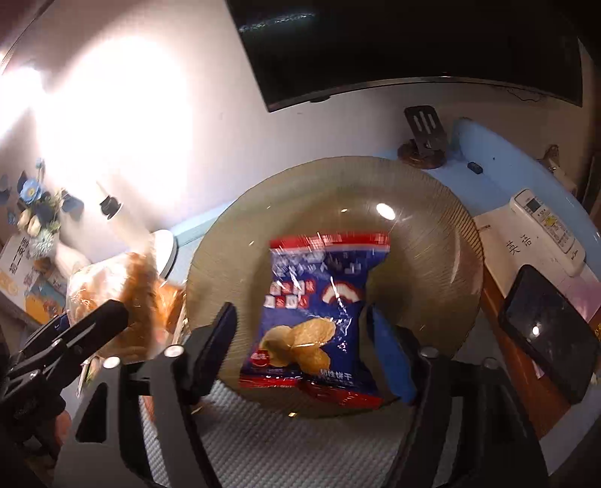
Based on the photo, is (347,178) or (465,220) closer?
(465,220)

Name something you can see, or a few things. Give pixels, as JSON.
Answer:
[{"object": "blue biscuit packet", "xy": [311, 311]}, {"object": "ribbed glass plate", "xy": [443, 210]}]

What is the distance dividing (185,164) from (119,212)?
0.473ft

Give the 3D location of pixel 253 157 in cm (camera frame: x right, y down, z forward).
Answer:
(-8.1, -15.3, 36.9)

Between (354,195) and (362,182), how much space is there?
1.9cm

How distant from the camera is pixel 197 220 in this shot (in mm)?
413

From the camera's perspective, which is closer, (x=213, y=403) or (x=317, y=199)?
(x=213, y=403)

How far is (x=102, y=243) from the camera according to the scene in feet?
1.365

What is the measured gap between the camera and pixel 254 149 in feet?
1.178

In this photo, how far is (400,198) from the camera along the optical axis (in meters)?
0.224

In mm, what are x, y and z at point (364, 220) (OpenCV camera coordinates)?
(70, -30, 249)

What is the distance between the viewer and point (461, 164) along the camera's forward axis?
322mm

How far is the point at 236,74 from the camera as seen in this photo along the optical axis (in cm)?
26.4

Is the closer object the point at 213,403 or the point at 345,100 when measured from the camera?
the point at 213,403

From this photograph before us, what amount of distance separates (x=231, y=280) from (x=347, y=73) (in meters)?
0.266

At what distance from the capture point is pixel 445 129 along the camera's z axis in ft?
1.168

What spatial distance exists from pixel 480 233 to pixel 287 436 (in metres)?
0.275

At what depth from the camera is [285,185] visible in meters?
0.281
